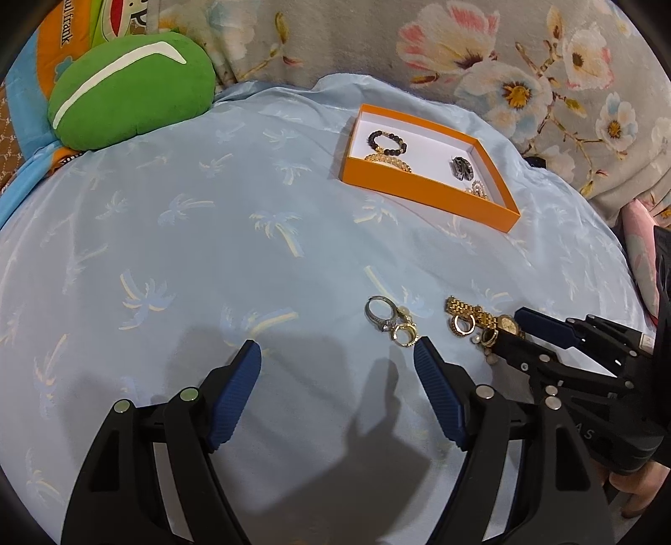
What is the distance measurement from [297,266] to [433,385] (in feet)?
0.358

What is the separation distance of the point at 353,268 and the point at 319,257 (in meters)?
0.024

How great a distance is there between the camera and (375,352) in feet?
0.443

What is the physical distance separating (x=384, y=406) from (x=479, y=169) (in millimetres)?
374

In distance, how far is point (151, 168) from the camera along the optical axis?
219mm

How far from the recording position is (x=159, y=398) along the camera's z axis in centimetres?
9.3

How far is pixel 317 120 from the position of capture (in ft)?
1.156

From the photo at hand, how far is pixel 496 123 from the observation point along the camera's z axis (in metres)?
0.398

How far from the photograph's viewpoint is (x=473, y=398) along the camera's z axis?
2.73 inches

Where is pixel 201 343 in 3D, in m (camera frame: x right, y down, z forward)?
(-0.070, 0.037, 0.119)

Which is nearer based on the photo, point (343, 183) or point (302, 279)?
point (302, 279)

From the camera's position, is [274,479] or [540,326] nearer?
[274,479]

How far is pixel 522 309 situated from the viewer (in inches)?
6.34

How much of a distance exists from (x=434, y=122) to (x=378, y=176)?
22.6 cm

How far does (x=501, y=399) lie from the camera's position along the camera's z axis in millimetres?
65

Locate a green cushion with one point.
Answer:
[130, 89]

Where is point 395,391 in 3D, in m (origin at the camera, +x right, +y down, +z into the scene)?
(0.031, 0.062, 0.121)

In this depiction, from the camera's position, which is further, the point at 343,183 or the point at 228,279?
the point at 343,183
